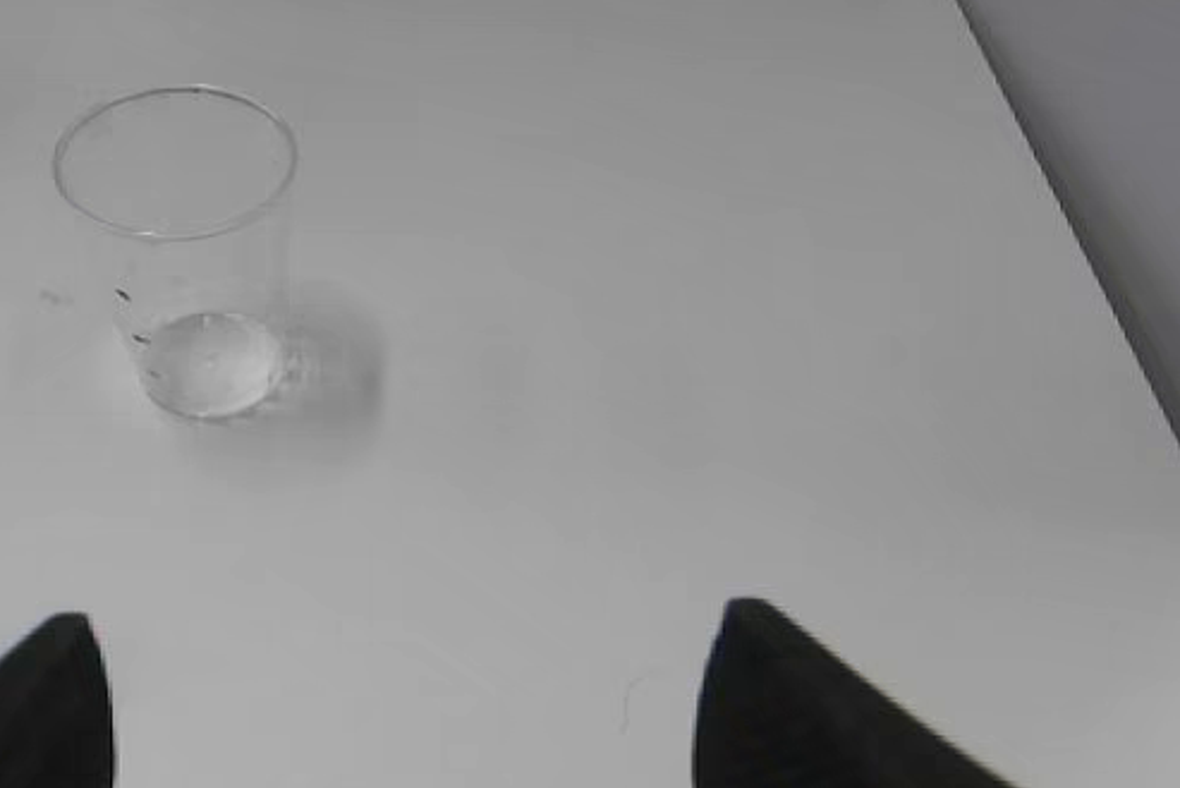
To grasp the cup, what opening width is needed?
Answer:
around 58 mm
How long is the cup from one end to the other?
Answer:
around 105 mm
